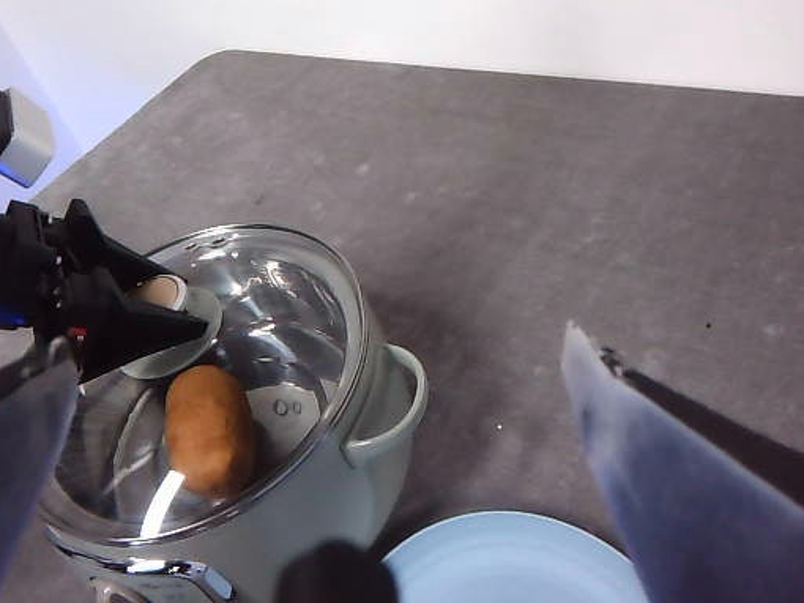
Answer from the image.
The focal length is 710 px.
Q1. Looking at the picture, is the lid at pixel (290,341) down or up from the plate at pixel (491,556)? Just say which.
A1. Up

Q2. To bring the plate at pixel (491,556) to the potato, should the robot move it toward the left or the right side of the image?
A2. Left

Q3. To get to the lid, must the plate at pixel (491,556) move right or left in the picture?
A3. Left

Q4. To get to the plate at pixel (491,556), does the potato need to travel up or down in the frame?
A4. Down

